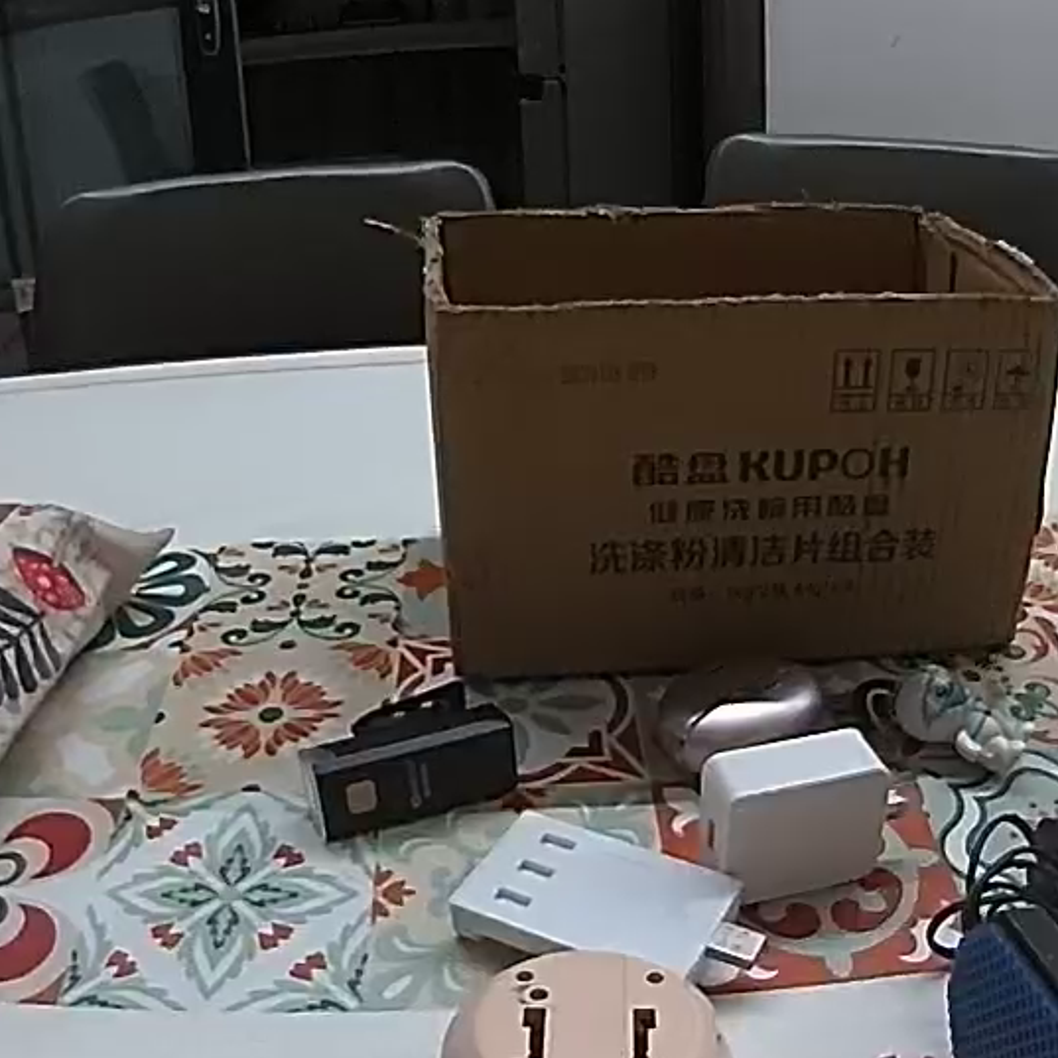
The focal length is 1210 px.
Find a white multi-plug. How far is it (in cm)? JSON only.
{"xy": [597, 907], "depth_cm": 33.6}
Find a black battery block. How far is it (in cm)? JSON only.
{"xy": [416, 775], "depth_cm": 39.4}
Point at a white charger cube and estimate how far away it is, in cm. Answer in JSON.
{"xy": [794, 808], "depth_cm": 33.7}
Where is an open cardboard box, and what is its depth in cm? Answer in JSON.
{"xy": [741, 440], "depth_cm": 41.0}
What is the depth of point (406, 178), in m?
0.877
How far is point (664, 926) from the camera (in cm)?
32.8
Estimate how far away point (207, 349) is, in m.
0.900
